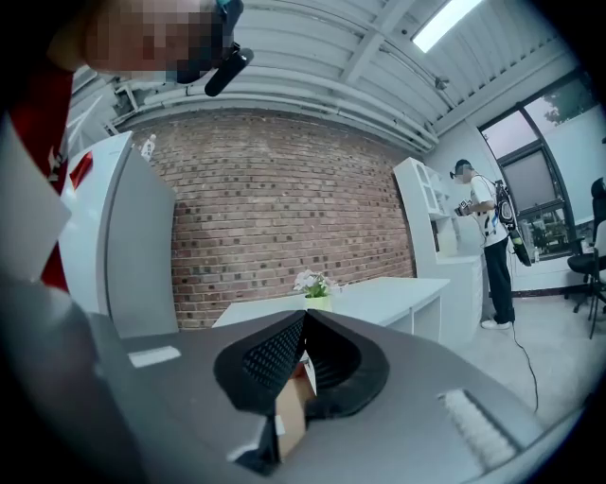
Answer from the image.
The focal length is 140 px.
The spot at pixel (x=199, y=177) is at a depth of 86.6cm.
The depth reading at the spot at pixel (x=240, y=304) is 77.2cm.
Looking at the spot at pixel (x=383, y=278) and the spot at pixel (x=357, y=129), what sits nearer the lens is the spot at pixel (x=383, y=278).
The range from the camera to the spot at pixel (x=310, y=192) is 110.2cm.
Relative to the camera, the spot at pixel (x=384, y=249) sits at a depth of 123.3cm.
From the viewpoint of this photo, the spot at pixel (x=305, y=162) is 114.3cm away.
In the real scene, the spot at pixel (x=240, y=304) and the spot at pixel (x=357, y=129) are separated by 220.5cm, point to point.
